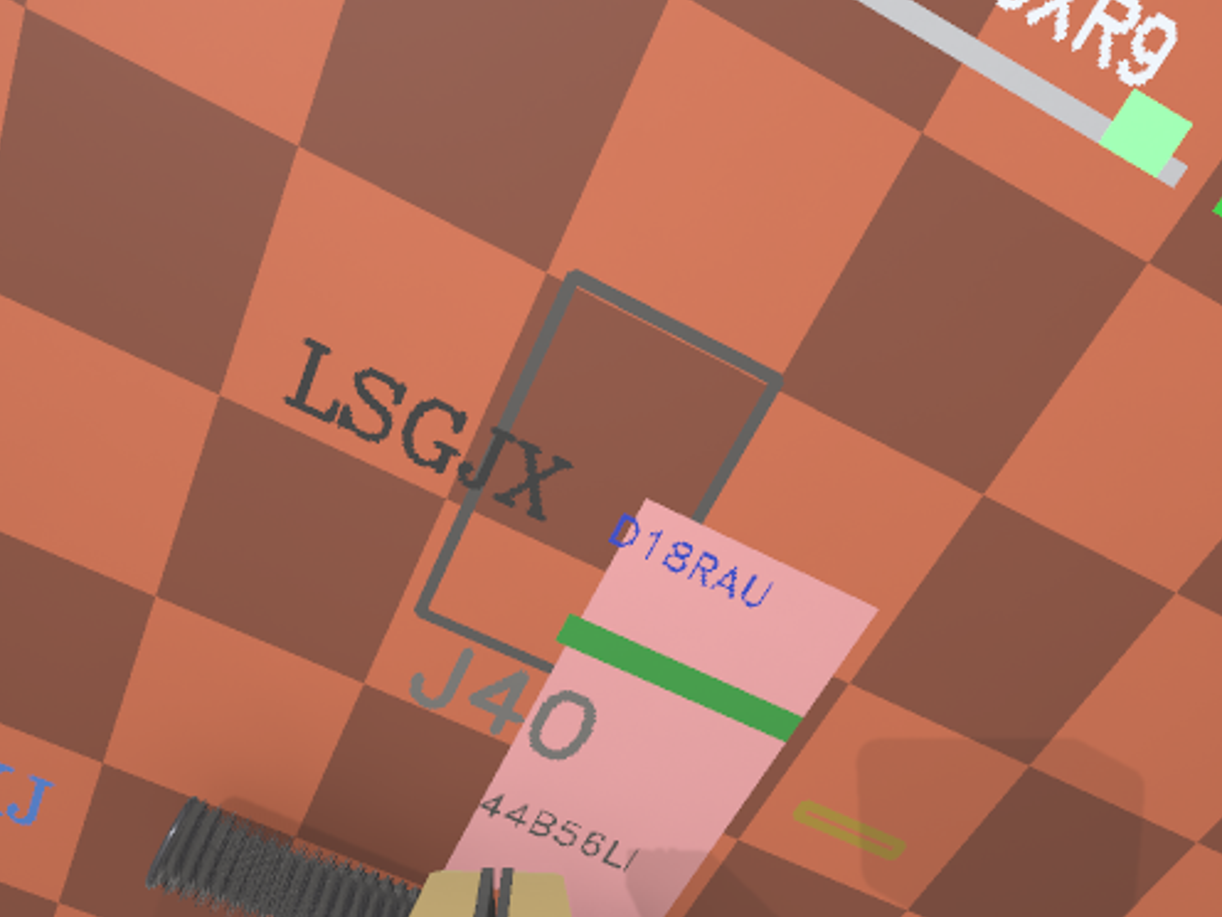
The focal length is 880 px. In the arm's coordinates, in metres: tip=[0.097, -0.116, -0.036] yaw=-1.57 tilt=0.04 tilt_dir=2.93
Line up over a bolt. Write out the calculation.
Bolt: pixel (378, 915)
Spot straight below the gripper: (528, 667)
Offset right in the image: about -0.030 m
Offset up in the image: about -0.048 m
Image right, in the arm's axes = (cos(yaw), sin(yaw)) = (cos(-1.57), sin(-1.57)) = (0.001, -1.000)
Image up, in the arm's axes = (-sin(yaw), cos(yaw)) = (1.000, 0.001)
Move = offset right * image right + offset up * image up = -0.030 * (0.001, -1.000) + (-0.048) * (1.000, 0.001) = (-0.048, 0.030) m
Goal = tip + move = (0.097, -0.116) + (-0.048, 0.030) = (0.049, -0.086) m
Length of the move = sqrt((-0.048)^2 + 0.030^2) = 0.057 m
Already lined up (within 0.02 m)? 0.057 >= 0.02, so no
